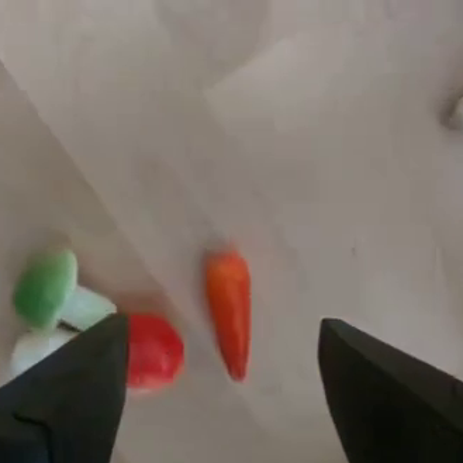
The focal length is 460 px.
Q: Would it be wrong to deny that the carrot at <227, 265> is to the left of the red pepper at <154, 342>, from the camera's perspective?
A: no
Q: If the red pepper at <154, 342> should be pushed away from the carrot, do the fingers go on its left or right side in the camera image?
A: right
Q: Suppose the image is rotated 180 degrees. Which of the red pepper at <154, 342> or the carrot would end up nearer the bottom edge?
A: the carrot
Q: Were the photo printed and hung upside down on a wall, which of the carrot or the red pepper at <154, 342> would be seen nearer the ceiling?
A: the red pepper
